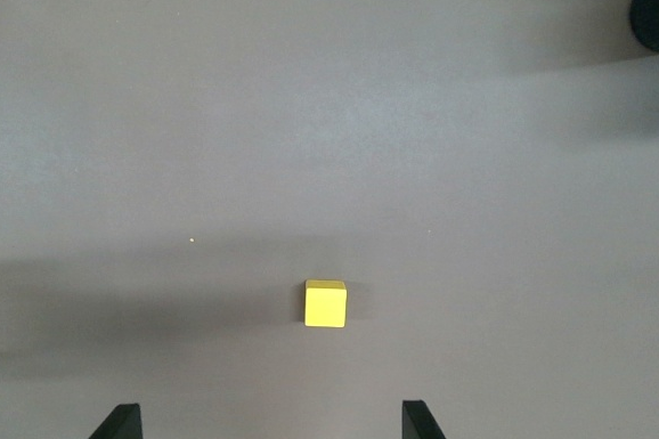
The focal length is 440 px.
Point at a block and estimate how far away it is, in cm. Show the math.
Location: (325, 303)
Opposite edges: (303, 303), (347, 303)
Span in the image = 347 - 303 = 44 px
True span ≈ 5.3 cm
Distance = focal length × true span / span in the image = 440 × 5.3 / 44 = 53.0 cm
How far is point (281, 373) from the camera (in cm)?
61.0
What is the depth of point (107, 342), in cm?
60.5
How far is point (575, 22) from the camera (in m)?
0.52
